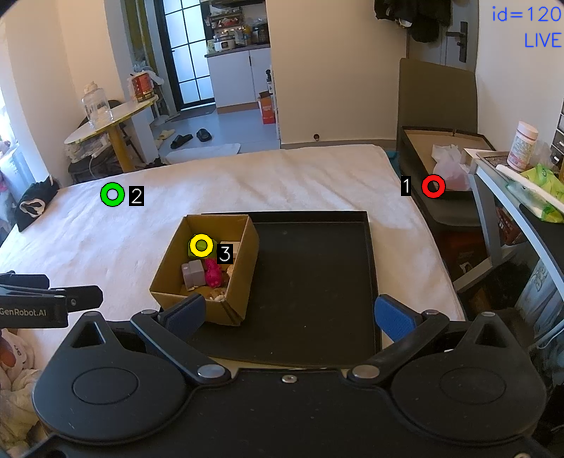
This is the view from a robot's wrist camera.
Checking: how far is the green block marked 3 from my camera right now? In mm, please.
Approx. 511 mm.
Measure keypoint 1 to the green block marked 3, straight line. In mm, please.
Approx. 617 mm.
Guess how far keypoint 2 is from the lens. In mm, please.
Approx. 847 mm.
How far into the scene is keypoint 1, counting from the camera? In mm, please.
Approx. 652 mm.
